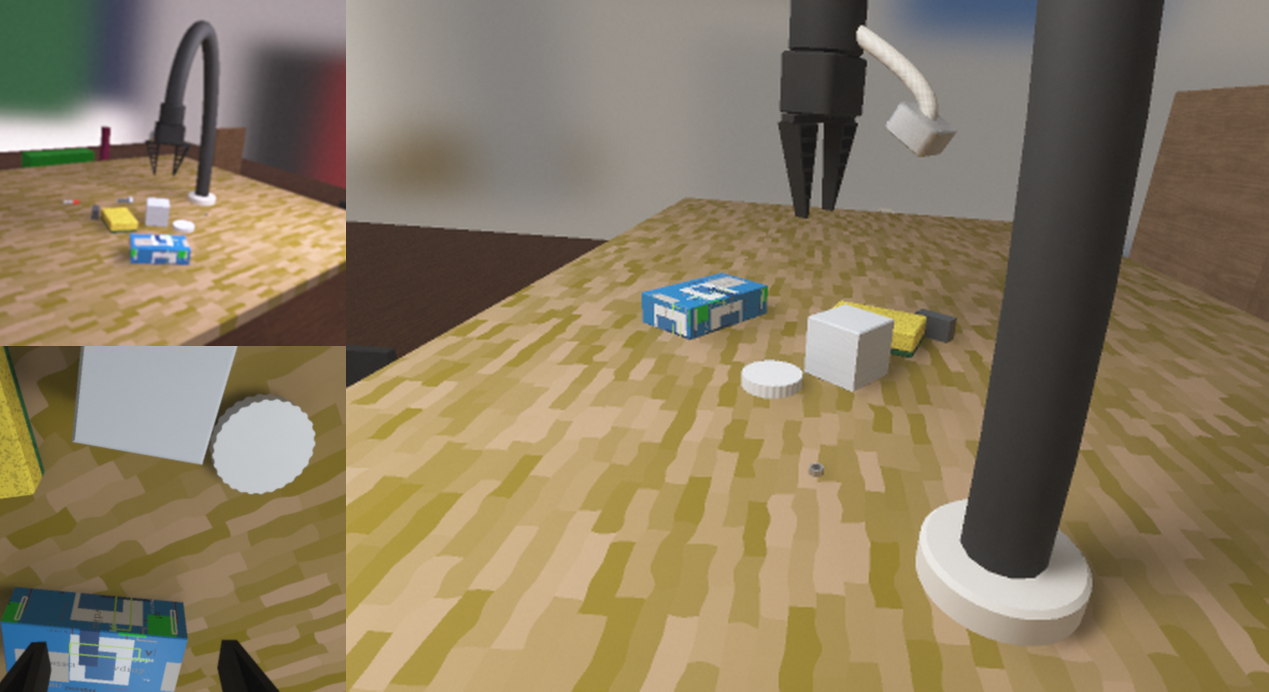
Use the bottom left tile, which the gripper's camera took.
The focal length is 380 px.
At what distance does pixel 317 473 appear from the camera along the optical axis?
0.795ft

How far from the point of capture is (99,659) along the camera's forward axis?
26.9 cm

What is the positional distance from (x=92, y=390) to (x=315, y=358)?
12.4 cm

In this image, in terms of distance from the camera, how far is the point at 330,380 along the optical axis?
0.700 ft

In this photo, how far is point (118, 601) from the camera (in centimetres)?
28.1

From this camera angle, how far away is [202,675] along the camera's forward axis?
1.120 ft

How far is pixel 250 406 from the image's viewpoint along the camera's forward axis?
205 millimetres

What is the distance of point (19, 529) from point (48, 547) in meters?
0.024

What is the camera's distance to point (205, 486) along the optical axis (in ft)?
0.794

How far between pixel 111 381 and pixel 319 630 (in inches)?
10.29

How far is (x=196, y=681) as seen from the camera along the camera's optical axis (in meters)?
0.346

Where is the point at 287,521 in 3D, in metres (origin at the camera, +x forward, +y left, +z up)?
(0.260, -0.075, -0.002)

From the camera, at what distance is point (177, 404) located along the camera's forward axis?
0.508ft

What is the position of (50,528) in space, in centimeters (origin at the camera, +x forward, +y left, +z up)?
(25.0, 8.4, -0.6)

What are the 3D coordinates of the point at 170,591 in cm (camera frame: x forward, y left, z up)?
(28.7, 0.2, -5.5)

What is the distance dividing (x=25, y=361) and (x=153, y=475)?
0.316 ft
